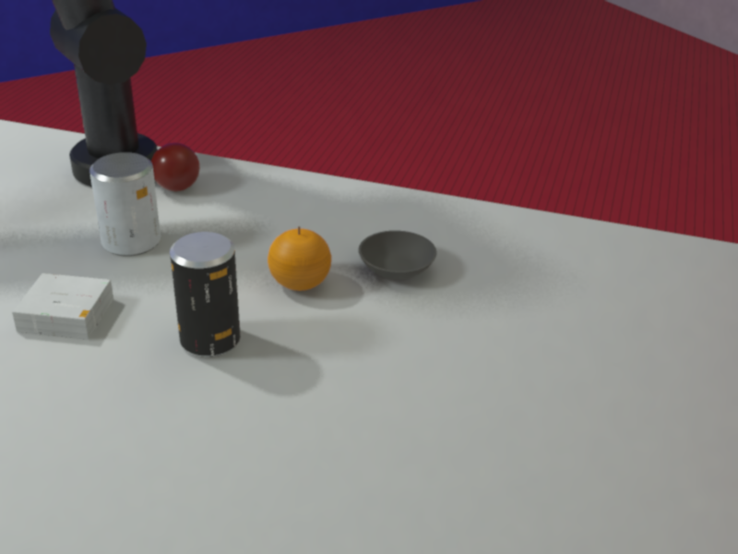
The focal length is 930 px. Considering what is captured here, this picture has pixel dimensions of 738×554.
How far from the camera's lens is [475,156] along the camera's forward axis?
2.83m

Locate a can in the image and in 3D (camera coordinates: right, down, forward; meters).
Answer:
[125, 203], at (-0.291, -0.088, 1.118)

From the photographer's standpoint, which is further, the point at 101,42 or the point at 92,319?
the point at 101,42

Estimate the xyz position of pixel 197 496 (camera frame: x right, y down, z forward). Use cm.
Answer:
(-15.4, 19.7, 83.7)

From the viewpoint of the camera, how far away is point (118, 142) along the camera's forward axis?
1294 mm

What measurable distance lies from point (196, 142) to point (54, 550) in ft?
7.17

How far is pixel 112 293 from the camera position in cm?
107.7

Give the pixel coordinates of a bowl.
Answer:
[397, 254]

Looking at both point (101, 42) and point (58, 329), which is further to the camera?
point (101, 42)

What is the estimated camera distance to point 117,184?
1102 mm

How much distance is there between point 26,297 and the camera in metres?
1.04

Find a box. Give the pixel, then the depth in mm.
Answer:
(64,306), 1024 mm

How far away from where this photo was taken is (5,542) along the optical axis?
2.590 feet

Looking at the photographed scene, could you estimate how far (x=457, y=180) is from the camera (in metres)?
2.69

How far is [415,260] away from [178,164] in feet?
1.17

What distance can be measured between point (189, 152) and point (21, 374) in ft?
1.39

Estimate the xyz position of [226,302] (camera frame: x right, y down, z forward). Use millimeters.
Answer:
(-148, 26, 969)

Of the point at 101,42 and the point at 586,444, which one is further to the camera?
the point at 101,42

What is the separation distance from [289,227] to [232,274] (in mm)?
275

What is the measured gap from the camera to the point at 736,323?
107.6 cm
